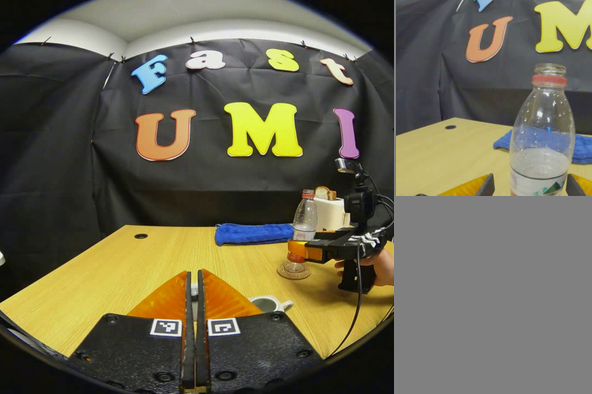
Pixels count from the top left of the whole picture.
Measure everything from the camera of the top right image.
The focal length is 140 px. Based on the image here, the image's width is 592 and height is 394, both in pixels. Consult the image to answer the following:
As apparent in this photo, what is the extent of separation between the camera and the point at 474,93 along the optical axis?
742 millimetres

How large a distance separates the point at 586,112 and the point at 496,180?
373 millimetres

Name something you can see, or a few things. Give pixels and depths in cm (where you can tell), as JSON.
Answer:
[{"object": "water bottle", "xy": [541, 147]}, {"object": "blue towel", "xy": [587, 149], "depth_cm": 27.1}]

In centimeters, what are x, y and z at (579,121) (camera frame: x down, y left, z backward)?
(8.9, -29.5, -41.2)

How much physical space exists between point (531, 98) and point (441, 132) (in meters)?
0.577

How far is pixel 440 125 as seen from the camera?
699 millimetres

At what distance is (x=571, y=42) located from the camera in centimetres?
40.3

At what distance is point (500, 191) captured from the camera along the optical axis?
199 millimetres

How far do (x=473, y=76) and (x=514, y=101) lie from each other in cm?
30.0

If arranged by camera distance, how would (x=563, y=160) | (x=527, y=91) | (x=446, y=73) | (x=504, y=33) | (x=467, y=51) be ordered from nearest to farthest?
(x=563, y=160), (x=527, y=91), (x=504, y=33), (x=467, y=51), (x=446, y=73)

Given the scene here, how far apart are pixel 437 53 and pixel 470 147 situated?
88.8 centimetres

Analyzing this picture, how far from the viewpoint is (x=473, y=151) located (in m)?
0.383

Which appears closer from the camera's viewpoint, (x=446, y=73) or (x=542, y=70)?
(x=542, y=70)

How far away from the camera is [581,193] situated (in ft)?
0.227

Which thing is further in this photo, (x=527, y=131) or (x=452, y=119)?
(x=452, y=119)

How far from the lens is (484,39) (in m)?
0.711

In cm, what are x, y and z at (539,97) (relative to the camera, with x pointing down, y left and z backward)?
(-0.1, -3.5, -10.2)

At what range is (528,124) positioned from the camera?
100 mm
